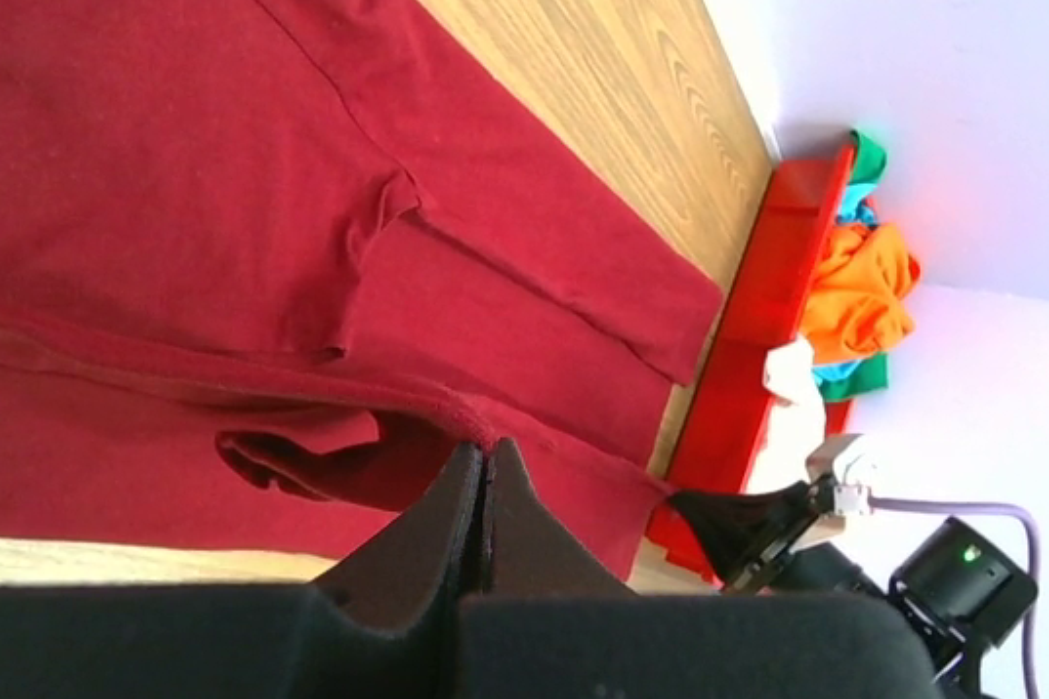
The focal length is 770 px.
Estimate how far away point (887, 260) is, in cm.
76.8
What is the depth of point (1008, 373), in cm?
84.4
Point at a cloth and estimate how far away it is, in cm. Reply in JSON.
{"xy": [868, 270], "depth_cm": 73.3}
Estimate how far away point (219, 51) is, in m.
0.291
